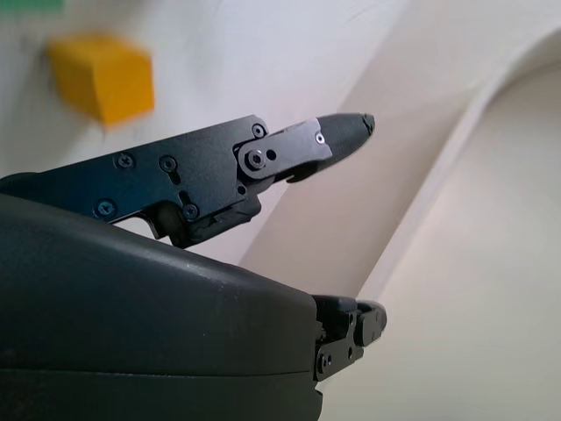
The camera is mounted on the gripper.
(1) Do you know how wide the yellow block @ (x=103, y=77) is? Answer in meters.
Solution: I'd say 0.070 m.
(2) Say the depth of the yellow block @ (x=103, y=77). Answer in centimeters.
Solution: About 22.4 cm.
